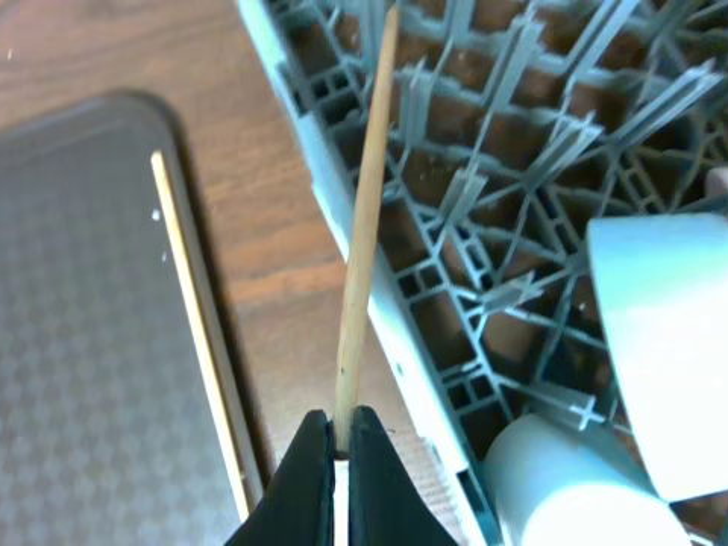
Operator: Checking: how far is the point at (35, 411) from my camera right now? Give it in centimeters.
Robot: 29.9
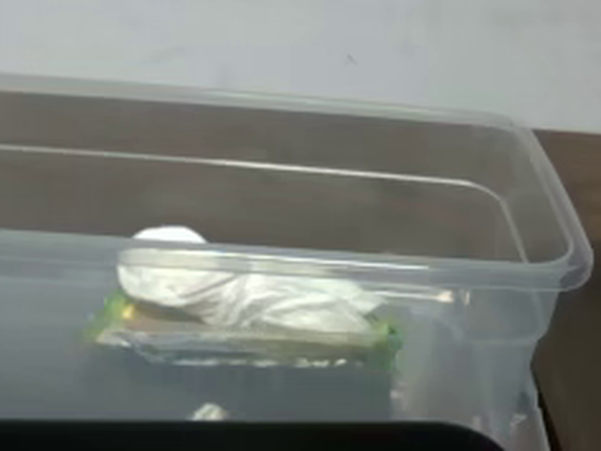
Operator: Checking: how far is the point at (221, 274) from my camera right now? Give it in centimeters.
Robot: 26.2
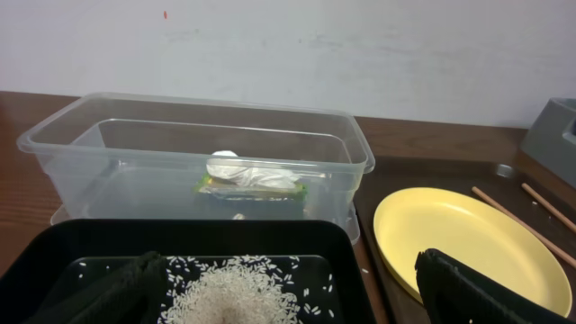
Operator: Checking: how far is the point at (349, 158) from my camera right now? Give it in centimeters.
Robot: 31.7
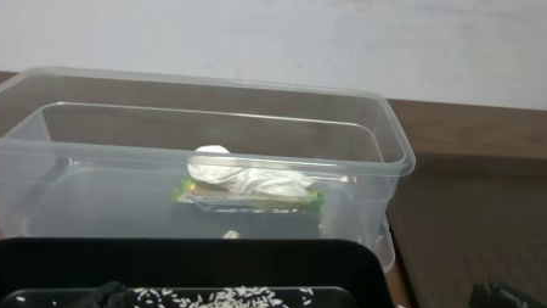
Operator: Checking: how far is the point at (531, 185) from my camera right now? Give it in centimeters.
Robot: 41.9
